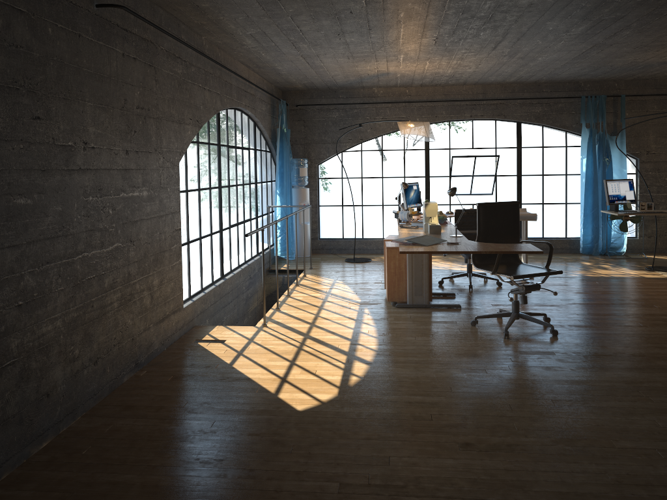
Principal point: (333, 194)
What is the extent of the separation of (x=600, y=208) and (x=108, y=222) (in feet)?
23.1

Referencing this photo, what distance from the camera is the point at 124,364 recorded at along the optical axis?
142 inches

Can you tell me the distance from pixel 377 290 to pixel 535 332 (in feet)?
6.57

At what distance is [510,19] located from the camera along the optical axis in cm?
474

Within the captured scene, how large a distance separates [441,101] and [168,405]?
249 inches

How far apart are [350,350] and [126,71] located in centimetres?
245

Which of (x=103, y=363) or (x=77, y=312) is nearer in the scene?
(x=77, y=312)

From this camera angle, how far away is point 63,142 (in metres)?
2.97

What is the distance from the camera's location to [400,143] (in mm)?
23486

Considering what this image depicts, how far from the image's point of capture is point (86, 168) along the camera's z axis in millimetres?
3195

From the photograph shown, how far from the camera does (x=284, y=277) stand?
7.49 metres

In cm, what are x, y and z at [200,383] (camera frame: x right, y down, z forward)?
(-82, 117, 356)

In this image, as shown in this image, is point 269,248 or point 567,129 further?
point 567,129

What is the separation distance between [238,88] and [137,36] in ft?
8.28

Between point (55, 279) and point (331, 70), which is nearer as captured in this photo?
point (55, 279)

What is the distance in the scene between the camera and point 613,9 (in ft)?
14.7

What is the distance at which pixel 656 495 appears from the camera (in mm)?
2279

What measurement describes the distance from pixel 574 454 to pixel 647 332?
2298 mm

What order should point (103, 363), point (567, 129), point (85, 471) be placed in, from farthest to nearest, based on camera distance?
1. point (567, 129)
2. point (103, 363)
3. point (85, 471)

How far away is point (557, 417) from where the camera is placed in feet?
9.82

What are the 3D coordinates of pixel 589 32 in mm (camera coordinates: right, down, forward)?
(2334, -1475, 5235)

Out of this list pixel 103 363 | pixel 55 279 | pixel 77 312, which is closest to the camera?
pixel 55 279

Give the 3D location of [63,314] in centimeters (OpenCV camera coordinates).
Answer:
(-139, 62, 295)
